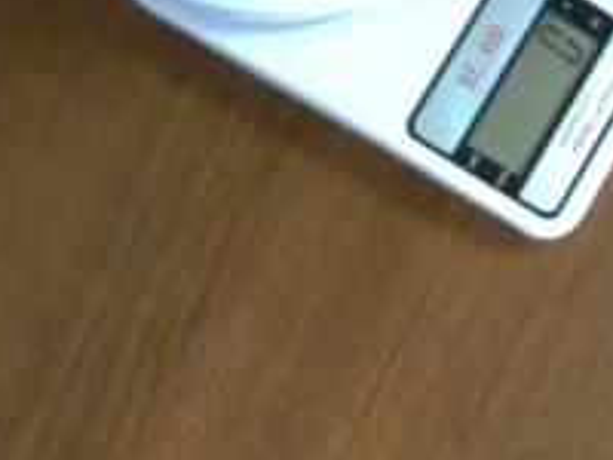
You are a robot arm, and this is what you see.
Along the viewing direction, how far away is the point at 406,253? I need it in centimetres.
32.7
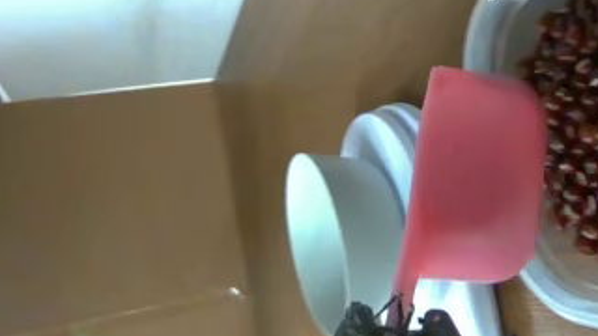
Along the viewing direction, how far away is the point at 157,247? I need it in centimetres.
118.4
